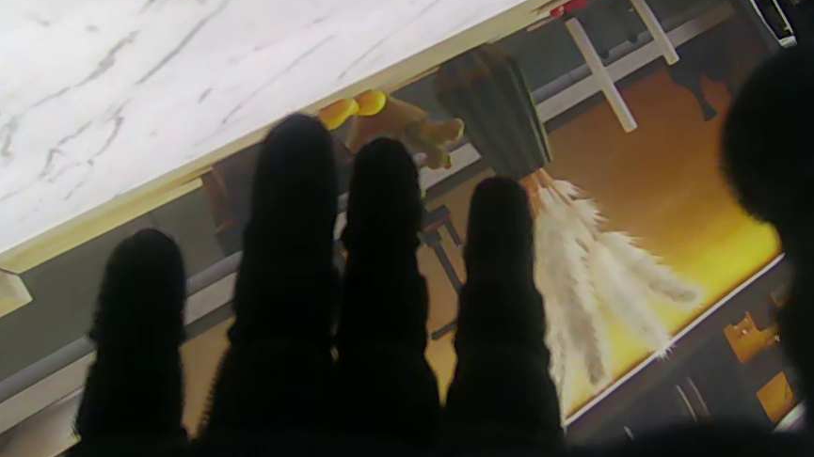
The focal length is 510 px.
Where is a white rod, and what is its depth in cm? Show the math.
Position in the image: (575, 27)
Edges: (569, 19), (633, 130)
Span in pixels = √((633 - 569)² + (130 - 19)²) = 128 px
Real span ≈ 18.8 cm
Distance from the camera = focal length · real span / span in pixels = 510 · 18.8 / 128 = 74.9 cm
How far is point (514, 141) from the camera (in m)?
0.708
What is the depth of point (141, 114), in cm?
23.9
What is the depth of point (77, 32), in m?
0.156
